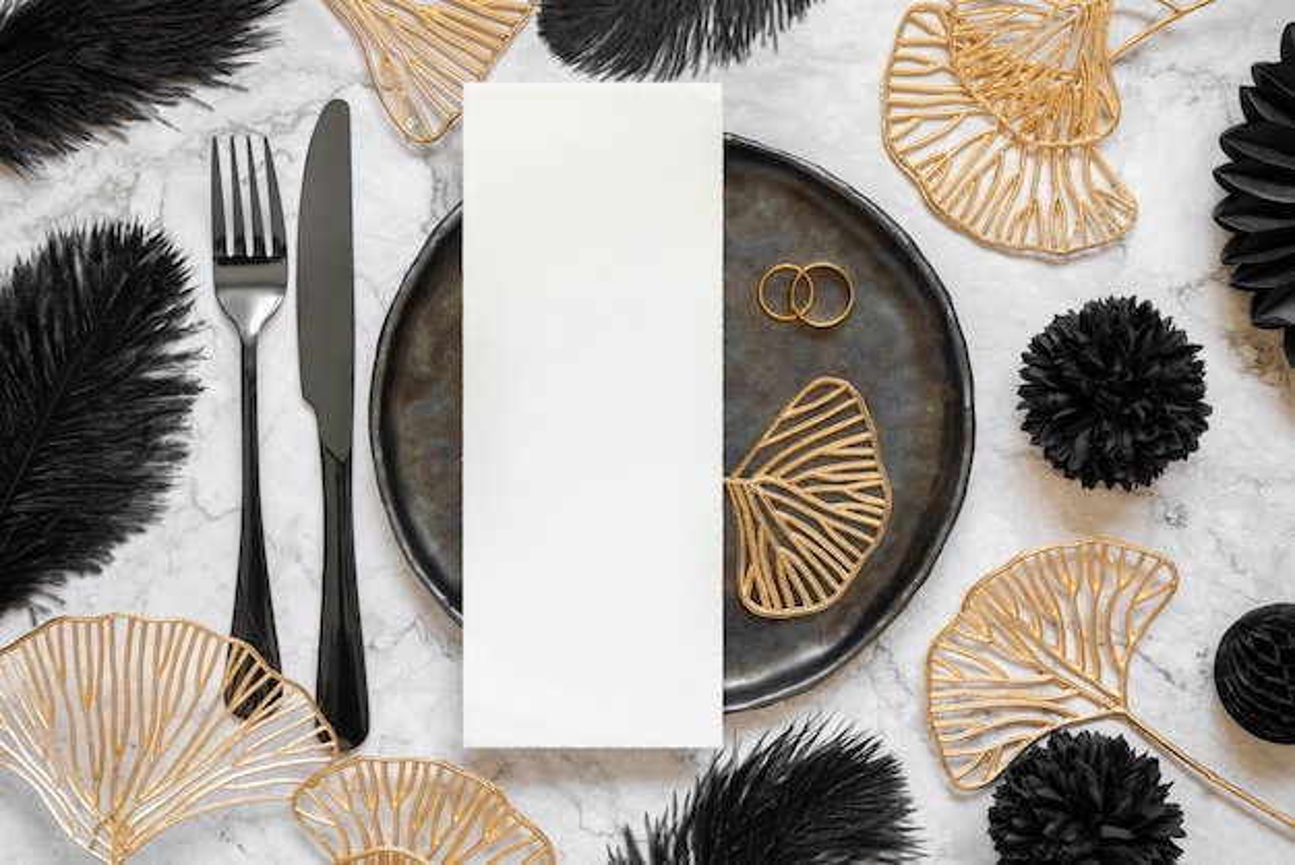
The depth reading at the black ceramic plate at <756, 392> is 70.8 cm.
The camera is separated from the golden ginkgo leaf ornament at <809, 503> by 70.5 cm.
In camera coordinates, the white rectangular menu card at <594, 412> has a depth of 69.5 cm.
